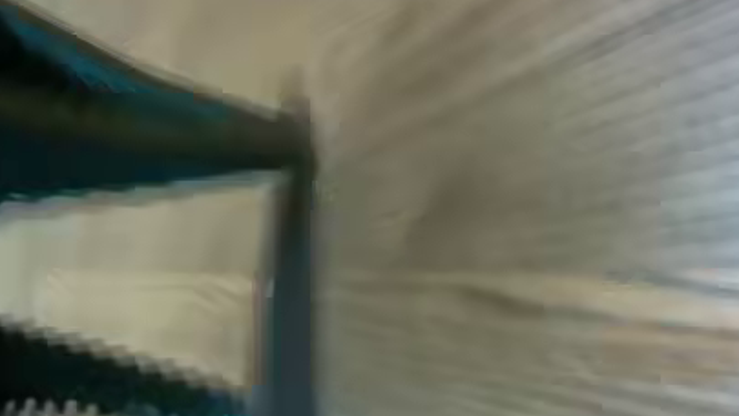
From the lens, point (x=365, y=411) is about 26.5 cm away.
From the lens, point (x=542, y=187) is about 21.8 cm away.
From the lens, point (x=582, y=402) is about 19.6 cm away.
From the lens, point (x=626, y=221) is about 19.5 cm away.
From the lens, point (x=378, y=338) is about 26.5 cm away.
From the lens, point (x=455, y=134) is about 25.0 cm away.
